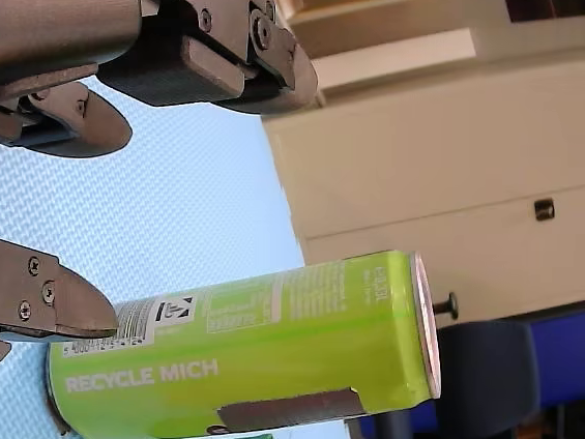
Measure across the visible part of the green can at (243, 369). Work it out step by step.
True size ~ 5.3 cm
Opposite edges: (229, 283), (254, 430)
Size in the image = sqrt((254 - 229)**2 + (430 - 283)**2) = 149 px
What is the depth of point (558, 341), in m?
2.295
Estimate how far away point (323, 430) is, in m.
0.655
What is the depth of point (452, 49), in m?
2.314
